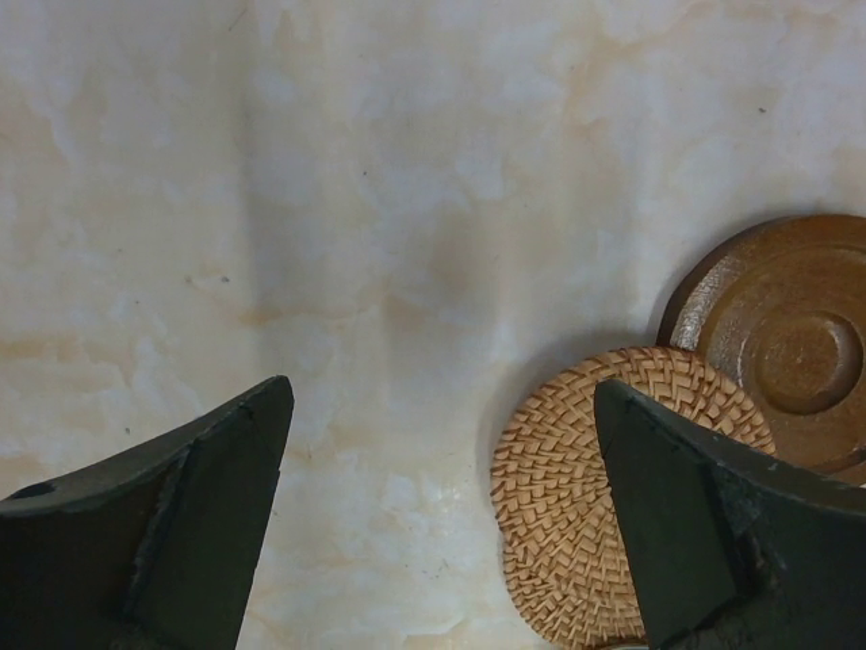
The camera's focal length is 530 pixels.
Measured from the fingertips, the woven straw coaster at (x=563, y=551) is 103 mm away.
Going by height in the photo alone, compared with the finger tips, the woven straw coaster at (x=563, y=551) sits lower.
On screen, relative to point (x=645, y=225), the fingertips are lower.
